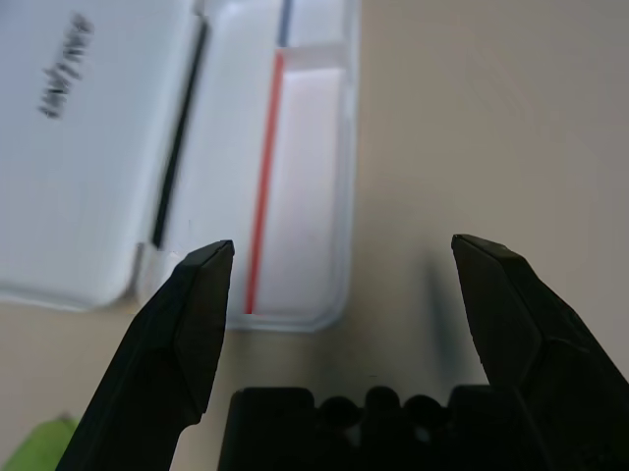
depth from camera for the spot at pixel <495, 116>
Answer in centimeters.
17.6 cm
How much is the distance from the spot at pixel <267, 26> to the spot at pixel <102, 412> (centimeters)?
21.8 cm
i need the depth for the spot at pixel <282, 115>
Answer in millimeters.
196 mm
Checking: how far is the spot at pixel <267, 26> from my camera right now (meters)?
0.222 m
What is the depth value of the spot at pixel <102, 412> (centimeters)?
6.4 cm
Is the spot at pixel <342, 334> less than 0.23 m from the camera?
Yes
